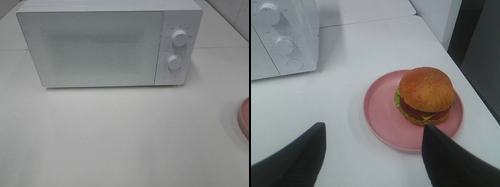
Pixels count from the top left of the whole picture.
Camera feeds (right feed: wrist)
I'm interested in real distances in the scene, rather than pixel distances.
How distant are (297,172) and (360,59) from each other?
1.606ft

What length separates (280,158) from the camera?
76 mm

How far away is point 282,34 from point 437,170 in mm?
424

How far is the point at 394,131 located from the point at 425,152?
0.280 meters

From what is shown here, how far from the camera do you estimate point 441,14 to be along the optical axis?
0.578 m

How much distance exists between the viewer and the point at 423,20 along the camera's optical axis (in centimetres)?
67.4

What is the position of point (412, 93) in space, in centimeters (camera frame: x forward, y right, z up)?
(35.2, 6.7, -1.3)

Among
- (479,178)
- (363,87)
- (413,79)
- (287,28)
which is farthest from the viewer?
(363,87)

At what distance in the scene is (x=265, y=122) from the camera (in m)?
0.426

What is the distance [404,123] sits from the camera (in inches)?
15.73

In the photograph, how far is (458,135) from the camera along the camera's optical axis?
0.383 m

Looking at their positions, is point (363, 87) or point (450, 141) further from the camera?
point (363, 87)

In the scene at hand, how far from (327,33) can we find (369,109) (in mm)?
354

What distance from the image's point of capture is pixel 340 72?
0.521 m

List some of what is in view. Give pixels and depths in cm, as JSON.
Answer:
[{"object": "pink plate", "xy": [379, 117], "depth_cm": 41.2}, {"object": "burger", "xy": [426, 95], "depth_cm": 34.2}]

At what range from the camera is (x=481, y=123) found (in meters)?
0.398

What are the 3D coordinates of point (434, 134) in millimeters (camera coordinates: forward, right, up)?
(104, 32, -26)
